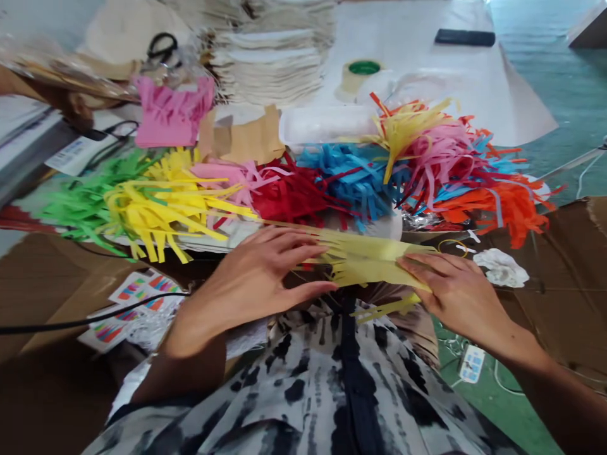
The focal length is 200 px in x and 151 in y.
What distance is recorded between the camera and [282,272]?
0.680 ft

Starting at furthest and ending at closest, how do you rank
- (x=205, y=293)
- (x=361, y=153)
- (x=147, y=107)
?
(x=147, y=107) → (x=361, y=153) → (x=205, y=293)

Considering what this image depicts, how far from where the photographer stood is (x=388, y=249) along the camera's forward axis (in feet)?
1.072

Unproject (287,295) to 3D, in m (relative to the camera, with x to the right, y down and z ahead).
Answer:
(-0.016, 0.093, 0.207)

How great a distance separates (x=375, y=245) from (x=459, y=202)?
0.181m

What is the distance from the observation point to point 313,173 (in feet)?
1.167

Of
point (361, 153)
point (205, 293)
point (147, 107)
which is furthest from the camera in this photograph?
point (147, 107)

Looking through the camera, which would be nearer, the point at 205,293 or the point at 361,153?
the point at 205,293

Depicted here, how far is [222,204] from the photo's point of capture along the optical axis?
399 millimetres

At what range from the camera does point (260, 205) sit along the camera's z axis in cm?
37.9

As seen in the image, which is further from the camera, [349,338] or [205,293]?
[349,338]

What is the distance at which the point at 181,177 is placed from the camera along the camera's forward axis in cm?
40.9

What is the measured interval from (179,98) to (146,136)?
17.3cm

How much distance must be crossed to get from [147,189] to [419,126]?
1.630ft

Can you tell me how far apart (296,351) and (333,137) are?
0.574 metres

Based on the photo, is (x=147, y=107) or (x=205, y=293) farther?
(x=147, y=107)

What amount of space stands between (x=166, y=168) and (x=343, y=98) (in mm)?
476

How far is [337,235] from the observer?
1.136 ft

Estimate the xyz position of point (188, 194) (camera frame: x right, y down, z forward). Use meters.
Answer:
(-0.214, -0.082, 0.404)

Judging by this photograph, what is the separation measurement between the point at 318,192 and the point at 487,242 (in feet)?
1.888

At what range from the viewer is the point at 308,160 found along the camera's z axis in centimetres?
36.7

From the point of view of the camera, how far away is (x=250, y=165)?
41.1 centimetres

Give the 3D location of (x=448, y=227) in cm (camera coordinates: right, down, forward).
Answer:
(70.4, -0.3, 89.1)
